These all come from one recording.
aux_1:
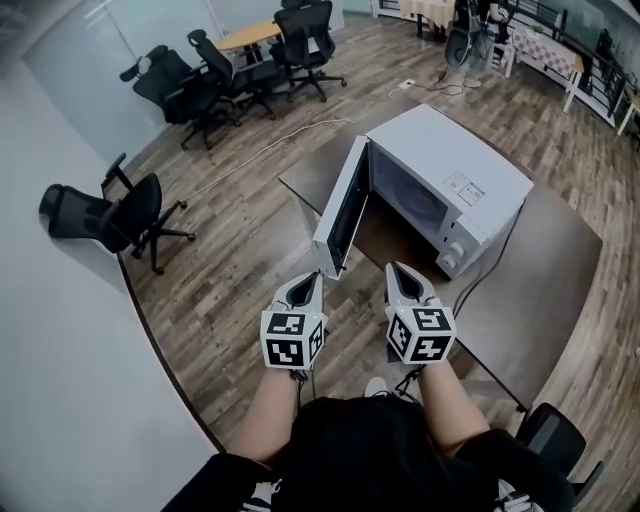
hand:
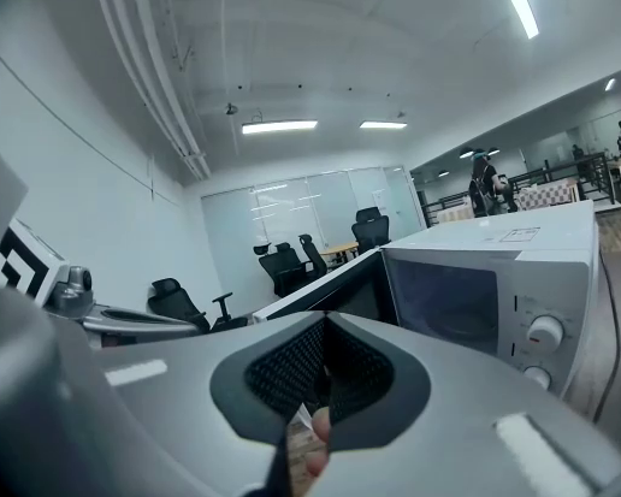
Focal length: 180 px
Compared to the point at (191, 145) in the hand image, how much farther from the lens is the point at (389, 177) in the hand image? 7.7 feet
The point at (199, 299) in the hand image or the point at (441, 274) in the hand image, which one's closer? The point at (441, 274) in the hand image
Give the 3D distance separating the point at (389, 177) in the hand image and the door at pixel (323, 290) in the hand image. 16.5 feet
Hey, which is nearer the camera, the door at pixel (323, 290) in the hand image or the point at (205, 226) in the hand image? The door at pixel (323, 290) in the hand image
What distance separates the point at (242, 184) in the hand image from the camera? 11.3 feet
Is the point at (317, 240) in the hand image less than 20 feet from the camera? Yes
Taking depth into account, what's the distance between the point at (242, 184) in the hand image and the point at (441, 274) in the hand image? 12.4 feet
